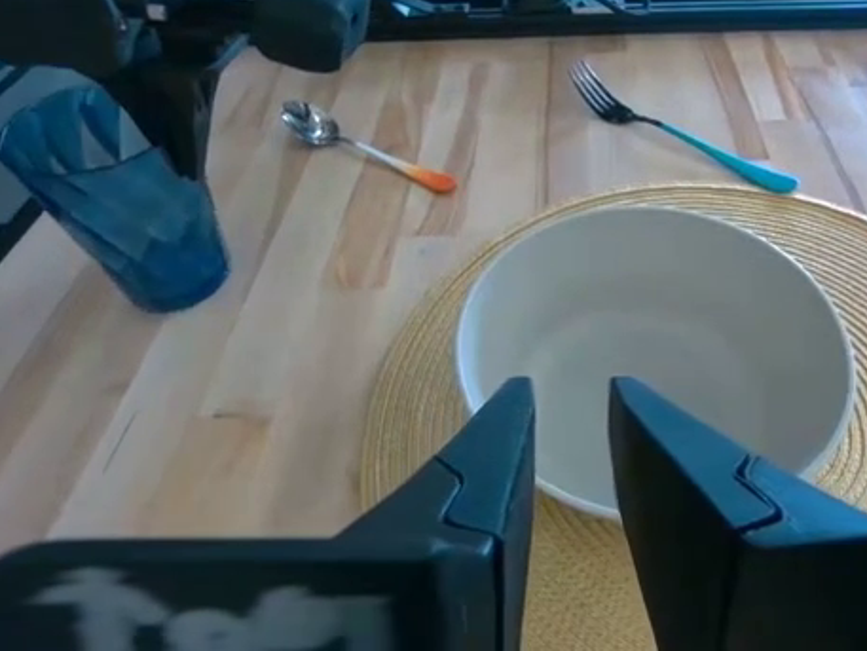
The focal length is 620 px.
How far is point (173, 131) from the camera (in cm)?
30.7
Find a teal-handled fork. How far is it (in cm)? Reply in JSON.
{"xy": [609, 109], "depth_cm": 49.5}
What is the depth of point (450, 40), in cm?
59.8
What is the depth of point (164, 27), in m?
0.271
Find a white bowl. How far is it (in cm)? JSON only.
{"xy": [647, 293], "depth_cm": 34.1}
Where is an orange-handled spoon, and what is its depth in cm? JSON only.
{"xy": [306, 118], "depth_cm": 48.3}
